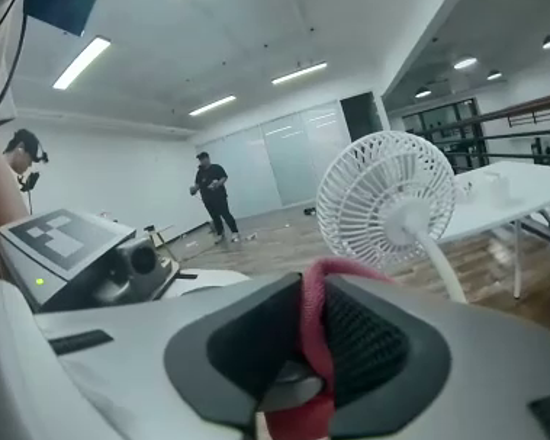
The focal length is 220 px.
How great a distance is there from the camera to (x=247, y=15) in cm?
248.6

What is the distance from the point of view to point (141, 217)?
445.5cm

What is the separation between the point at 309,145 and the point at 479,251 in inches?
168.00

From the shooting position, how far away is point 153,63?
319.8 centimetres

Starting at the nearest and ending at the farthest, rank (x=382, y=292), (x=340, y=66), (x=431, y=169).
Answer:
(x=382, y=292) < (x=431, y=169) < (x=340, y=66)

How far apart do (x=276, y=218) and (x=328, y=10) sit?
4162 millimetres

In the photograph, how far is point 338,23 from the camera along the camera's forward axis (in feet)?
9.679

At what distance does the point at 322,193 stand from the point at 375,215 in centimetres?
5.1

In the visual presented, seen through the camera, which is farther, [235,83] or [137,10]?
[235,83]

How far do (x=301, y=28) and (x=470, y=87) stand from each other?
4.585 meters

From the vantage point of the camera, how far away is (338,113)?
449.5 cm

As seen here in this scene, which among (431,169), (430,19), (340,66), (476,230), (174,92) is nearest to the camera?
(431,169)

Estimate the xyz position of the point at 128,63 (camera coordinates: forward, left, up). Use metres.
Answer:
(2.946, 2.757, 2.522)

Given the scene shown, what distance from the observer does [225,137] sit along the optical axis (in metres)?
5.414

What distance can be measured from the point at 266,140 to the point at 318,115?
1.430 meters

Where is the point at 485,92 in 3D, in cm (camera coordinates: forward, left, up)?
(329.7, -531.5, 292.8)

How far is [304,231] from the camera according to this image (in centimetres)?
328.3

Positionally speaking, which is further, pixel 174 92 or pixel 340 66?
pixel 174 92

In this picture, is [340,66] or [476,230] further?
[340,66]

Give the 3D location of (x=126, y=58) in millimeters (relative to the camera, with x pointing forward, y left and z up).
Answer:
(2817, 2709, 2514)

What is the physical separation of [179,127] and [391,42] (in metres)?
5.074

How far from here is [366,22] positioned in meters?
2.857

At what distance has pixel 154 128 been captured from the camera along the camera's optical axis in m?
4.396
